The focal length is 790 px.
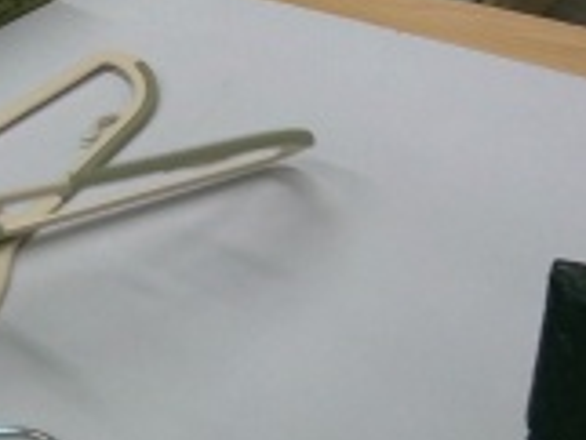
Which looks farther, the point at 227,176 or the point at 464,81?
the point at 464,81

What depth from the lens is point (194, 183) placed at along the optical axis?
0.356m

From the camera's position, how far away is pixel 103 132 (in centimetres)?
38.6

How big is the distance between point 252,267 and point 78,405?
89 mm

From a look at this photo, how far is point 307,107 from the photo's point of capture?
15.90 inches

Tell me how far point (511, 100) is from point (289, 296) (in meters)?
0.171

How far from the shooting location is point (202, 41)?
1.516 feet

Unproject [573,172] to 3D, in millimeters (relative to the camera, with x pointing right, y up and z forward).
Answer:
(116, 19, 355)

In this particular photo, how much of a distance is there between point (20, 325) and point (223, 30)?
247 millimetres

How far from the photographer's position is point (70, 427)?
252 mm

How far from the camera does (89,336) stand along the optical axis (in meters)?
0.284

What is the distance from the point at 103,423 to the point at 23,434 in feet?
0.088

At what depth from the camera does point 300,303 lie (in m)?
0.297

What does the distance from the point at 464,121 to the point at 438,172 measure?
0.044 meters

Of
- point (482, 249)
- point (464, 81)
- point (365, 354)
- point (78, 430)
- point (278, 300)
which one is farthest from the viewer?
point (464, 81)

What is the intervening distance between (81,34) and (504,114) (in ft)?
0.824

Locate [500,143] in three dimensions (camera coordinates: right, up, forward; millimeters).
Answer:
(91, 34, 374)

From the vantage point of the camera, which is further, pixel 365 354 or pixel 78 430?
pixel 365 354

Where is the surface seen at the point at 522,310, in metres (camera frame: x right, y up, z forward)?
(0.080, -0.033, 0.293)

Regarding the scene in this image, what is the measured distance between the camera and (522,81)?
0.415 metres

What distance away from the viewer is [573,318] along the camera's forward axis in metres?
0.096

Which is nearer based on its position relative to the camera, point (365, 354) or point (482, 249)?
point (365, 354)

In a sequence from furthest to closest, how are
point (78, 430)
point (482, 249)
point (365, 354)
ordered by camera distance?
point (482, 249)
point (365, 354)
point (78, 430)
